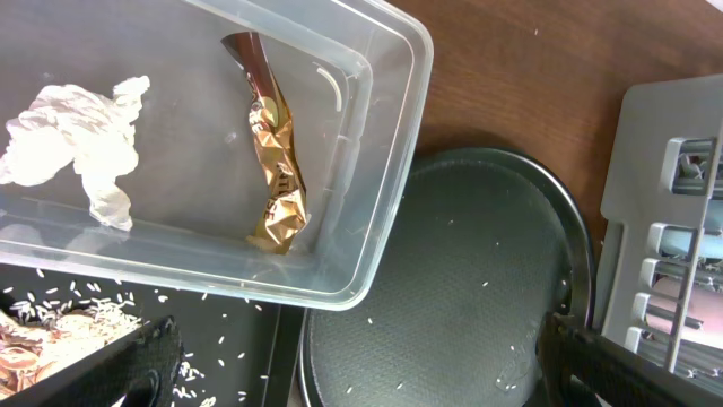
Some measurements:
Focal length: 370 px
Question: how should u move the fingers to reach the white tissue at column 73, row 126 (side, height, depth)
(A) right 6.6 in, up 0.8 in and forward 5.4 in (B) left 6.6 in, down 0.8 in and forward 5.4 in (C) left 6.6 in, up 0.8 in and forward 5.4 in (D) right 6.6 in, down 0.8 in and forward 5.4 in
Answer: (C)

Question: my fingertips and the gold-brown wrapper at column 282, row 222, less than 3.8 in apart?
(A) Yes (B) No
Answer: (B)

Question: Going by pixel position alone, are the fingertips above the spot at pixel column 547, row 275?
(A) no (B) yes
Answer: (A)

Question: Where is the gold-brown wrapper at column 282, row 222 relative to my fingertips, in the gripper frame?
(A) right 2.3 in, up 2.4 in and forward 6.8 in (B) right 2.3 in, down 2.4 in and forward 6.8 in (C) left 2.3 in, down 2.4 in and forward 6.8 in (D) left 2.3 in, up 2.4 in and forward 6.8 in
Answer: (C)

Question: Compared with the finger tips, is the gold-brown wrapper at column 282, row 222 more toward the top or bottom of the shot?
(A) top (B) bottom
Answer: (A)

